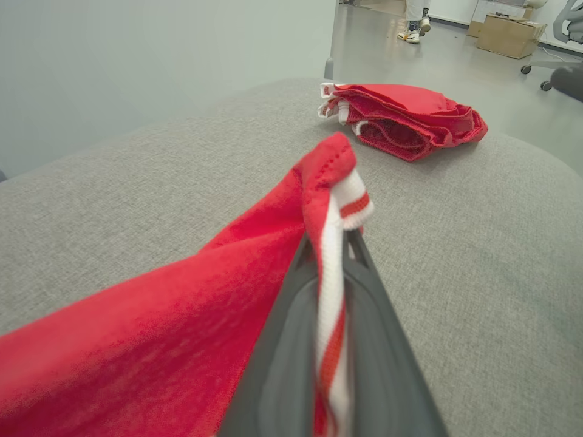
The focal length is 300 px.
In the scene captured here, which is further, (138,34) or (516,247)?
(138,34)

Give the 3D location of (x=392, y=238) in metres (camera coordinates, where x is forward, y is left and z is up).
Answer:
(0.209, -0.073, -0.014)

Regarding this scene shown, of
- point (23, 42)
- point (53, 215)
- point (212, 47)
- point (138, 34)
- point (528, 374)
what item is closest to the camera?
point (528, 374)

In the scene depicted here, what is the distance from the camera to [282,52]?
854 mm

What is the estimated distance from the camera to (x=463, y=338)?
160 mm

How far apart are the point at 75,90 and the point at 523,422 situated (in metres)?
0.69

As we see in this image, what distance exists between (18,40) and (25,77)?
0.164 ft

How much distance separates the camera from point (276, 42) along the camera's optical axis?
81.6 centimetres

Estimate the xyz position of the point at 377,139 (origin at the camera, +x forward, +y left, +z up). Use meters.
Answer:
(0.300, -0.091, 0.083)

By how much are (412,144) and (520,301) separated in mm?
166

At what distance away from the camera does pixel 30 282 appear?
0.17m

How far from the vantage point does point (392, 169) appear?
0.28 m

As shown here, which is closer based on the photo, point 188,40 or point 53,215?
point 53,215

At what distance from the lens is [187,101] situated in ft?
2.26

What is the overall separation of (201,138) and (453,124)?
24.4 centimetres

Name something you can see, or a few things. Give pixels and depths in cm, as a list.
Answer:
- cardboard box (508, 33): 253.3 cm

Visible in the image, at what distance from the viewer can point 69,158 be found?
0.959 feet

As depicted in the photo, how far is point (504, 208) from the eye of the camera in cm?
25.0
